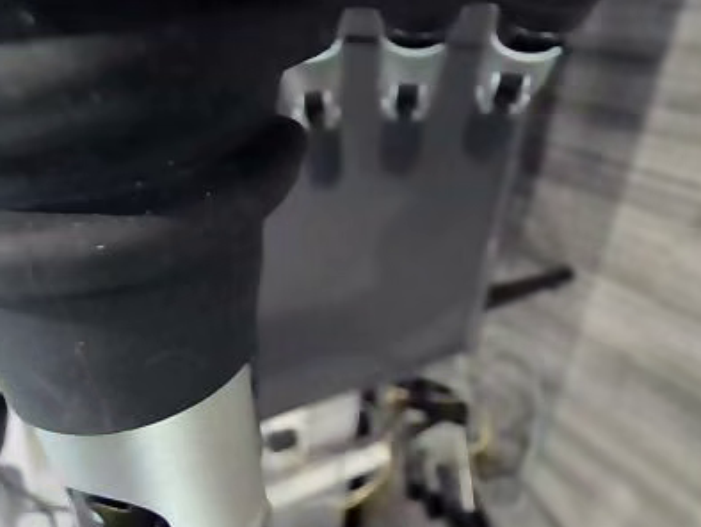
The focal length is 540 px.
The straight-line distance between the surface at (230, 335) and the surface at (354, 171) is 456 millimetres.
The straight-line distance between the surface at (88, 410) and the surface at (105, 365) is 7 millimetres.
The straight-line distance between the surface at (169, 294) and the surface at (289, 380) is 547 millimetres.
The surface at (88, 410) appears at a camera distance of 67 millimetres.
